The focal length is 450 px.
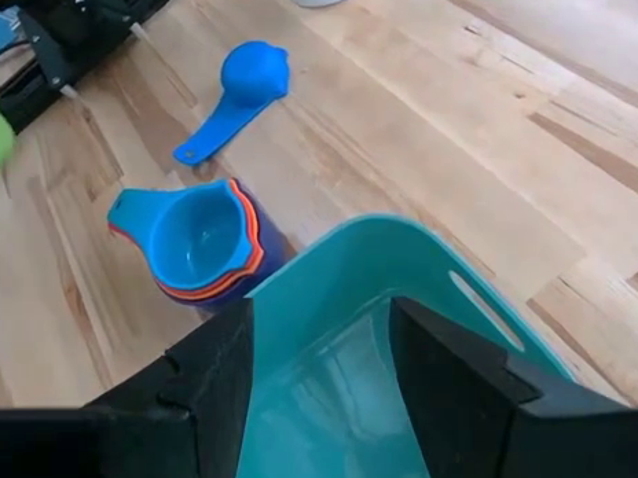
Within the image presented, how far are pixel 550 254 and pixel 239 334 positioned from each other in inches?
9.66

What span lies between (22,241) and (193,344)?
0.455 meters

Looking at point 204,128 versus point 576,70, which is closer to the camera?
point 576,70

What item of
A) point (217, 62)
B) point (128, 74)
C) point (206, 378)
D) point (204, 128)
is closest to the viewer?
point (206, 378)

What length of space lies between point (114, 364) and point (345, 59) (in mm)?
318

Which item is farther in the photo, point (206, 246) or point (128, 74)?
point (128, 74)

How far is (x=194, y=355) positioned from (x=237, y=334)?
11mm

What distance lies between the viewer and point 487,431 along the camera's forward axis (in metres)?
0.066

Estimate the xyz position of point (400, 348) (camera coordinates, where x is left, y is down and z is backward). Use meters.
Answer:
(-0.017, 0.024, -0.098)

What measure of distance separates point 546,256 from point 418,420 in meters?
0.220

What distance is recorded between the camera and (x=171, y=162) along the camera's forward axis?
40.7cm

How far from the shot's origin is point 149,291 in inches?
14.08

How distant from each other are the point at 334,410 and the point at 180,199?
0.170 m

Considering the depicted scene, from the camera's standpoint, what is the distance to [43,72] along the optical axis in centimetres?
50.3

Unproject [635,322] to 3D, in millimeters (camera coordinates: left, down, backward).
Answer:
(-168, 44, -249)

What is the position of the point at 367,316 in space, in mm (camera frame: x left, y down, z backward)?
(-31, 50, -291)

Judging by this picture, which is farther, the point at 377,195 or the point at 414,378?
the point at 377,195

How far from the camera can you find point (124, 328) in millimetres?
352

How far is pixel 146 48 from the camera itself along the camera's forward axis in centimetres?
48.8

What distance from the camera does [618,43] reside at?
313 millimetres

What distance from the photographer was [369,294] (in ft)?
0.933

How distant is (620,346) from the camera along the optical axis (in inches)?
9.70

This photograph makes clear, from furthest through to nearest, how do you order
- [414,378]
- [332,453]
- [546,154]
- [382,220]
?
1. [546,154]
2. [332,453]
3. [382,220]
4. [414,378]
